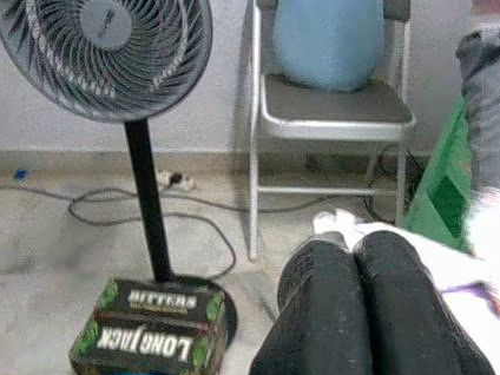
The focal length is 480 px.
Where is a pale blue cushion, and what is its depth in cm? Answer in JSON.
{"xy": [341, 22], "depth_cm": 117.4}
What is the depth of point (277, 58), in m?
1.235
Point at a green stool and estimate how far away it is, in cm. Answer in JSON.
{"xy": [443, 191], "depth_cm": 100.1}
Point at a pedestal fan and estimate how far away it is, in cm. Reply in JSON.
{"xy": [103, 22], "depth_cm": 61.2}
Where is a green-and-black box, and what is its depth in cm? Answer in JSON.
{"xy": [166, 331], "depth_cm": 88.3}
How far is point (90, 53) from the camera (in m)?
0.629
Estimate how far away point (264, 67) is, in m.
1.285
